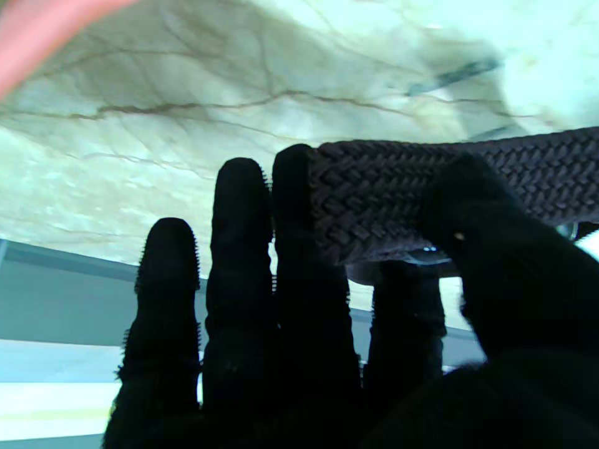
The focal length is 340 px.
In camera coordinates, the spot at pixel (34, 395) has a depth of 10.3 in.
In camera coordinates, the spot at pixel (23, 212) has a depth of 10.1 in.
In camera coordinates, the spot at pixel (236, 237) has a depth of 3.9 in.
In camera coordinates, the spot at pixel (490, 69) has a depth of 6.0 in.
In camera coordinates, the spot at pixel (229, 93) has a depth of 6.3 in.
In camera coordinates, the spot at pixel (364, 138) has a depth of 7.5 in.
